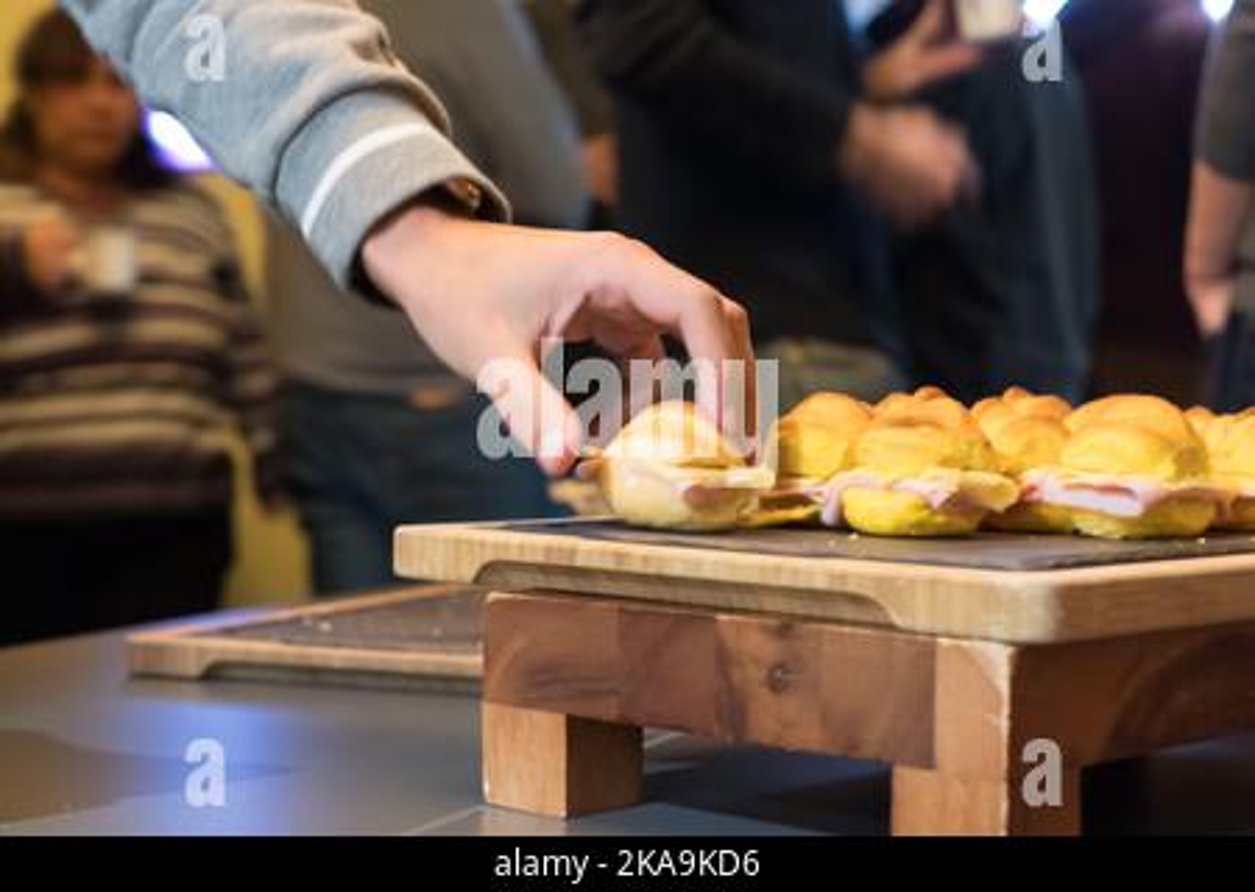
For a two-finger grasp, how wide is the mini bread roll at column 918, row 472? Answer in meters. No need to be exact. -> Around 0.07m
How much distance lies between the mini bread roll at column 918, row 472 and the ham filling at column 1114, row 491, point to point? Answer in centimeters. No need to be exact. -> Around 8cm
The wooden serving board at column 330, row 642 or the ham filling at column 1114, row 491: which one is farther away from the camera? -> The wooden serving board
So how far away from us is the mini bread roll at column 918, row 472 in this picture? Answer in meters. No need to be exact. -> Around 1.26m
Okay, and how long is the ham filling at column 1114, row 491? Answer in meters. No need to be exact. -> Around 0.08m
